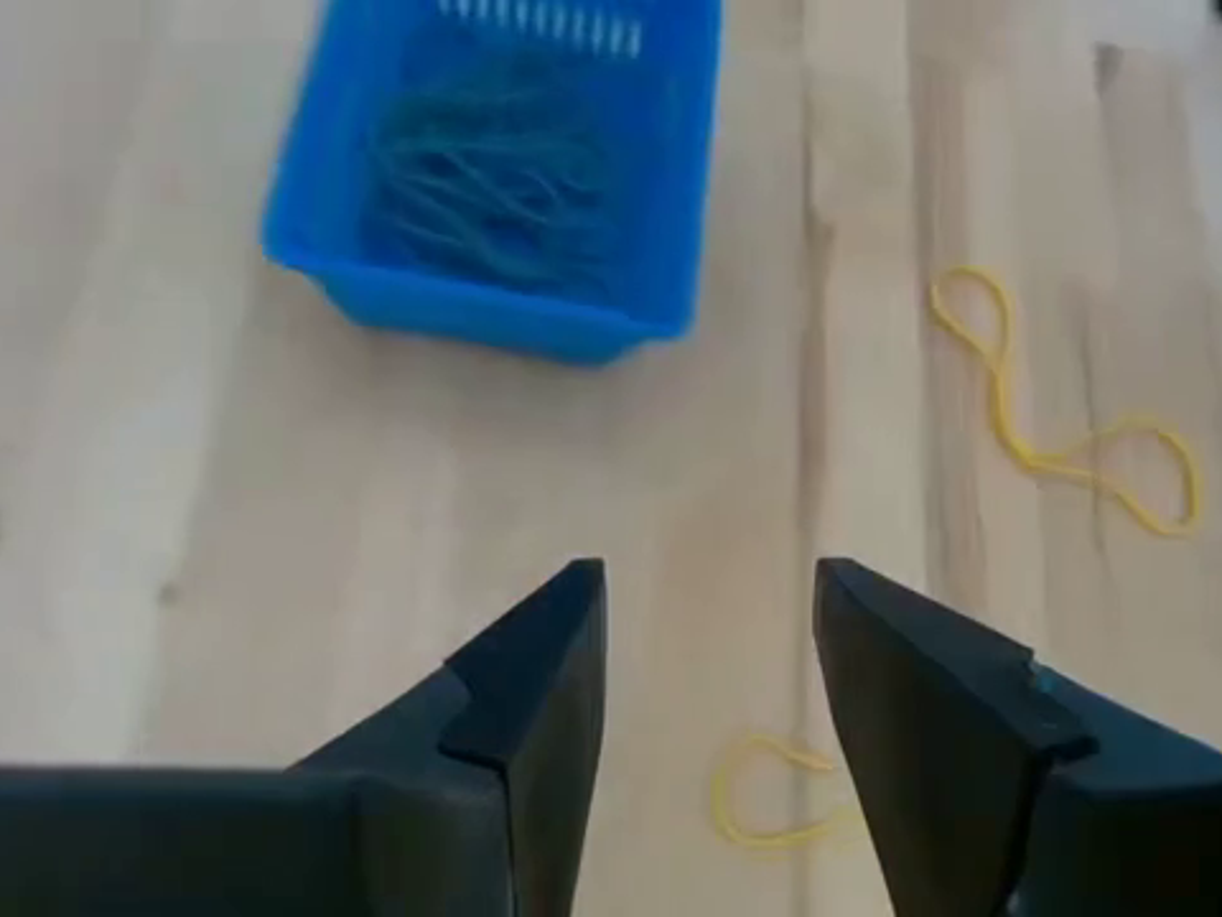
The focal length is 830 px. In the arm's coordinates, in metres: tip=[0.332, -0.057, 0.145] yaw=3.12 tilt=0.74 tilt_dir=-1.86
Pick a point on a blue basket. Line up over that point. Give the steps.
Blue basket: at (637, 47)
Where the gripper would land: (555, 700)
Gap right in the image ≈ 0.018 m
Gap up in the image ≈ 0.229 m
Image right, in the arm's axes = (cos(yaw), sin(yaw)) = (cos(3.12), sin(3.12)) = (-1.000, 0.022)
Image up, in the arm's axes = (-sin(yaw), cos(yaw)) = (-0.022, -1.000)
Move = gap right × image right + gap up × image up = 0.018 × (-1.000, 0.022) + 0.229 × (-0.022, -1.000) = (-0.023, -0.229) m
New position = tip + move = (0.332, -0.057) + (-0.023, -0.229) = (0.309, -0.286) m
Distance to move = √((-0.023)² + (-0.229)²) = 0.230 m
Lined up before moving (within 0.02 m)? 0.230 ≥ 0.02, so no
